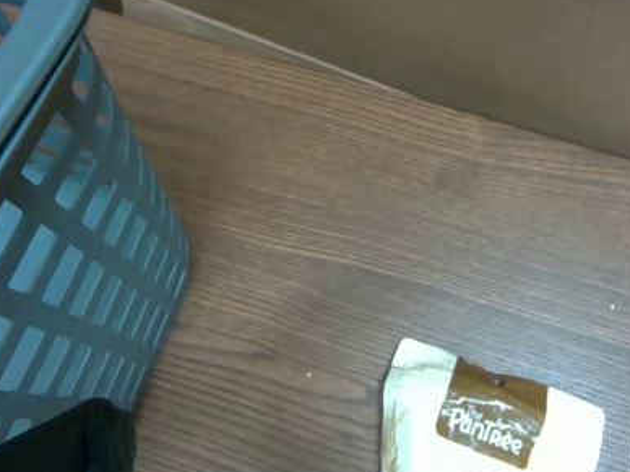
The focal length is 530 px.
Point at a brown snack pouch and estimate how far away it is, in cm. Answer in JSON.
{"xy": [492, 438], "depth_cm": 35.6}
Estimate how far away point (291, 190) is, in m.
0.44
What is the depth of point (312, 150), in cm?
45.9
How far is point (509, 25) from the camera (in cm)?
38.9
